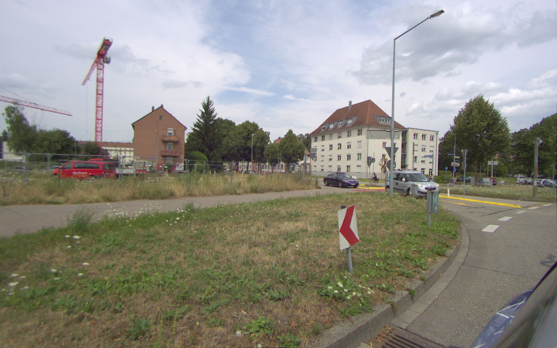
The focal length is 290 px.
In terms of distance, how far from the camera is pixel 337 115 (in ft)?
258

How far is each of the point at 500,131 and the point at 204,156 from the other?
52747mm

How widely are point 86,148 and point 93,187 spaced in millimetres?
68357

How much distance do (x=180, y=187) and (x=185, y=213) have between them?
6.49m

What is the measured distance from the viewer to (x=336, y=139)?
73.4 m

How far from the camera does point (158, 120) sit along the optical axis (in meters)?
56.5

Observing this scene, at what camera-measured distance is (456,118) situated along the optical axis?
40.2 m

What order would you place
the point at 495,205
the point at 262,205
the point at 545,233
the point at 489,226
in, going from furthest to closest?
1. the point at 495,205
2. the point at 262,205
3. the point at 489,226
4. the point at 545,233

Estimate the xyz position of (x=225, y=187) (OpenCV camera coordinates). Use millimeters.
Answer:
(-2920, 963, 16941)

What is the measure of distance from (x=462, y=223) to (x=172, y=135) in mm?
55317

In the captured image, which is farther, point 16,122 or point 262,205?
point 16,122

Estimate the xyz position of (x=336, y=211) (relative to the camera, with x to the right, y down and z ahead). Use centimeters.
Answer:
(215, 138, 1012)

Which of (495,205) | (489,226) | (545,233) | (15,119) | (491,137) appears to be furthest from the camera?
(15,119)

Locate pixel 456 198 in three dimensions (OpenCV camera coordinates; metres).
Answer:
(11.38, 1.67, 18.08)

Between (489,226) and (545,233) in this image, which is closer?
(545,233)

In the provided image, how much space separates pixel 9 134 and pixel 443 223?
73.9 m

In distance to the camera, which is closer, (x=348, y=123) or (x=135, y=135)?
(x=135, y=135)

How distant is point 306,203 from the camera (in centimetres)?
1257

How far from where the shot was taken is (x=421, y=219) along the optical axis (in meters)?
7.96

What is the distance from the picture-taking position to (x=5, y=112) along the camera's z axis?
53629mm

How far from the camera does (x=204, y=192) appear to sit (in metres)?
15.6

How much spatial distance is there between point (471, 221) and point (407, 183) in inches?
414

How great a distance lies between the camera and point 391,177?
1791 cm
